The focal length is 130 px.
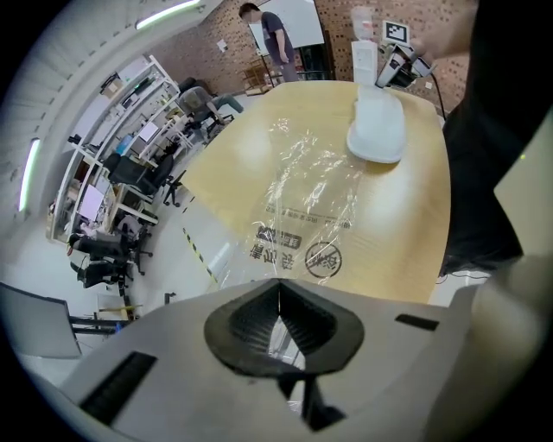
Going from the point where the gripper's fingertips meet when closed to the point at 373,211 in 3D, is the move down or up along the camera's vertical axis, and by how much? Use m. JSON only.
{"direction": "up", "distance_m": 0.061}

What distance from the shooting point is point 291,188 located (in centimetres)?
20.1

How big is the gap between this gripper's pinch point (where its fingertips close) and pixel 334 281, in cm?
7.0

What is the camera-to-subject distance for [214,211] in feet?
0.783

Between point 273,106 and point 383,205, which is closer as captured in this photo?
point 383,205

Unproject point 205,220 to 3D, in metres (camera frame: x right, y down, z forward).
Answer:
(-0.780, 0.043, 1.303)

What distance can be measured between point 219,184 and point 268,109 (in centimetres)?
29.7

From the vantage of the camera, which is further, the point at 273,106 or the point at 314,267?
the point at 273,106

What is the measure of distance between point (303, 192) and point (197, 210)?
157.9 cm

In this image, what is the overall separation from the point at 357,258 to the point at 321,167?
14.4 cm

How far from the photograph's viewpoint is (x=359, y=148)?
0.176 m

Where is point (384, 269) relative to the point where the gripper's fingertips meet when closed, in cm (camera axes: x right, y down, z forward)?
(11.3, 0.7, 0.8)

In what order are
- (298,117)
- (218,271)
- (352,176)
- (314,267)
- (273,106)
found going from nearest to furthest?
1. (314,267)
2. (352,176)
3. (298,117)
4. (273,106)
5. (218,271)

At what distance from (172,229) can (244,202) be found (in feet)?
6.075

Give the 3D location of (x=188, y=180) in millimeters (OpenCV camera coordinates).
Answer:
(-256, -104, 328)

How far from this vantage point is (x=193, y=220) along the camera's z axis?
137.3cm

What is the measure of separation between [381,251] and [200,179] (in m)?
0.397

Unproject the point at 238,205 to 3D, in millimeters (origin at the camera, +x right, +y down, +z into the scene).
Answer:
(-68, -21, 224)

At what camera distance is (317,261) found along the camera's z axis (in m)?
0.144

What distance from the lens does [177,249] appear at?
129.7 cm

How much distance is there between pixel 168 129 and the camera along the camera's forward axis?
5.466 ft

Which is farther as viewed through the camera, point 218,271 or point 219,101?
point 219,101

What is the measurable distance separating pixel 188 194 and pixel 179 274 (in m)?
1.053

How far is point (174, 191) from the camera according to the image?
1.617 meters

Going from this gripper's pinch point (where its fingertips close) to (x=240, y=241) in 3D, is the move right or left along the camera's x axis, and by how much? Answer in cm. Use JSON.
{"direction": "left", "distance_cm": 6.4}

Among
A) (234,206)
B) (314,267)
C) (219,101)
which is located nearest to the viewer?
(314,267)

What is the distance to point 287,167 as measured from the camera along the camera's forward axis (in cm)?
22.2
